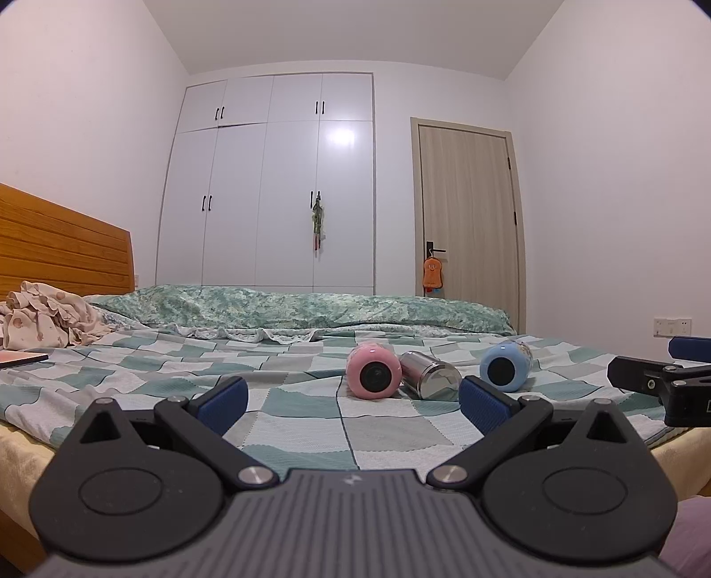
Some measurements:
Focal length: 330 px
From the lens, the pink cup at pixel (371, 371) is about 18.5 in away.
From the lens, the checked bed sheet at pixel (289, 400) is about 17.5 in away.
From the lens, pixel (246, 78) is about 95.2 in away.
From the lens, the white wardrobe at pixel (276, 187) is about 94.4 in away.
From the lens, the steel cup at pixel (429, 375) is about 17.1 in away.
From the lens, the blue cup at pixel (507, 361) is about 18.8 in away.
